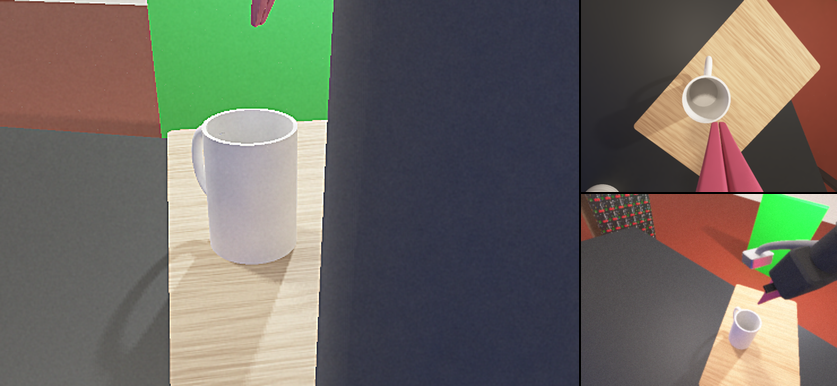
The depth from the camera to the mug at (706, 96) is 11 inches.
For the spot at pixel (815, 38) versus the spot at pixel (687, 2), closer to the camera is the spot at pixel (687, 2).
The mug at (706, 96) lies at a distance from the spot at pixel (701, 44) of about 5 inches.
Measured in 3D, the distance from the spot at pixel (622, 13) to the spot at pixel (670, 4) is 4 inches.
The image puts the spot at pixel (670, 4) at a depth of 10 inches.
